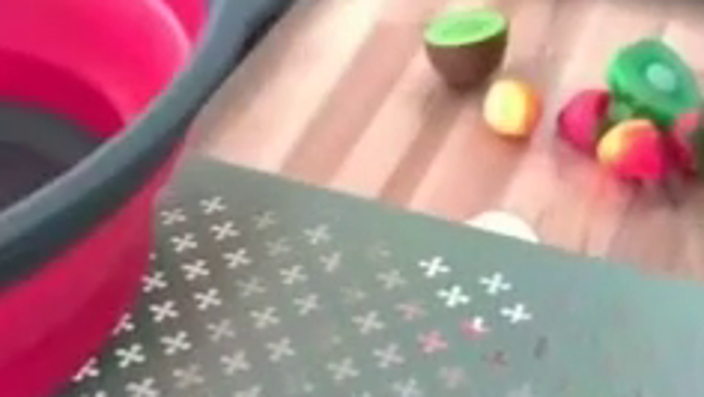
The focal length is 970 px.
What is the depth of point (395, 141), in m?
0.534
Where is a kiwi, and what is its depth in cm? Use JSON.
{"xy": [463, 40], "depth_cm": 54.2}
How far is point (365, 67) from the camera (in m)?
0.591
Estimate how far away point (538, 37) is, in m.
0.603
